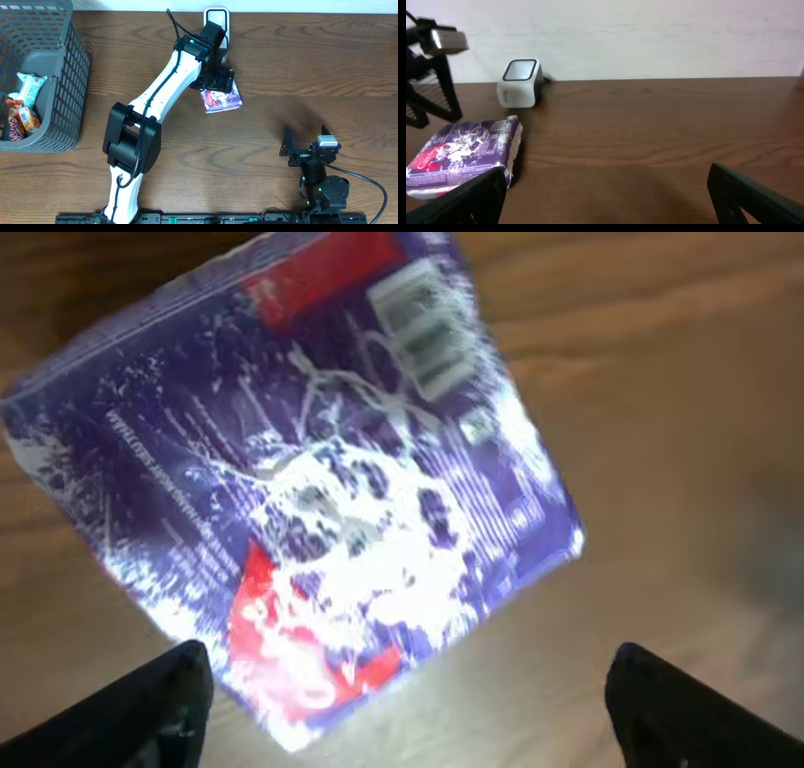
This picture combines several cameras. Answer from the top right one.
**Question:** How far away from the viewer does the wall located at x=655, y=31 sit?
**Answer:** The wall located at x=655, y=31 appears at a camera distance of 20.7 in.

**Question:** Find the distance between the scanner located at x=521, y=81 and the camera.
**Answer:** Measured from the camera, the scanner located at x=521, y=81 is 18.1 in away.

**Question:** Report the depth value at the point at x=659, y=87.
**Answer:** In camera coordinates, the point at x=659, y=87 has a depth of 21.5 in.

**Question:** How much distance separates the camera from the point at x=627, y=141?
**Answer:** The range from the camera to the point at x=627, y=141 is 14.4 in.

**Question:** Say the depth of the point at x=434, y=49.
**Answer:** The photo places the point at x=434, y=49 at a depth of 9.2 in.

